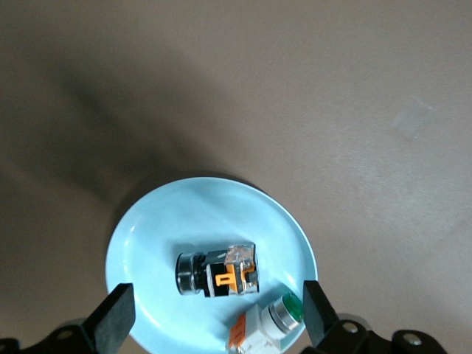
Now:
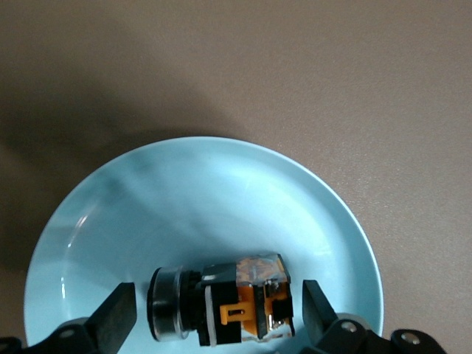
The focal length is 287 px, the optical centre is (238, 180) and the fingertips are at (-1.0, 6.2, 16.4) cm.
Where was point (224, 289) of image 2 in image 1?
[218, 266]
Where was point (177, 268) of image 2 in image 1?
[191, 254]
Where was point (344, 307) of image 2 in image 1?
[293, 271]
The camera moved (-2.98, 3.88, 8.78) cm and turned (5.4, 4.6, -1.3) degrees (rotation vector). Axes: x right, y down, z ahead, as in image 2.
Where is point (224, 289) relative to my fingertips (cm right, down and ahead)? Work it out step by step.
Same point in image 1: (218, 266)
Lens distortion: small
With the camera's turn undone = (218, 266) rotated by (-5.4, -4.6, 1.3) degrees = (191, 297)
Parallax in x = 191 − 224 = -33 px
Pixels from centre = 191 − 238 = -47 px
Depth = (focal length × move right − pixels from centre × move ahead) ÷ parallax = (287 × (-2.98) − (-47) × 8.78) ÷ (-33) = (-855.26 − (-412.66)) ÷ (-33) = -442.6 ÷ (-33) = 13.4 cm
Right of the camera = (x − centre x) × depth ÷ focal length = (224 − 238) × 13.4 ÷ 287 = -0.7 cm
Down from the camera = (y − centre y) × depth ÷ focal length = (289 − 180) × 13.4 ÷ 287 = 5.1 cm
Offset = (right, down, depth) − fingertips = (-0.7, 5.1, 13.4) − (-1.0, 6.2, 16.4) = (0.3, -1.1, -3.0) cm
Between the fingers? maybe
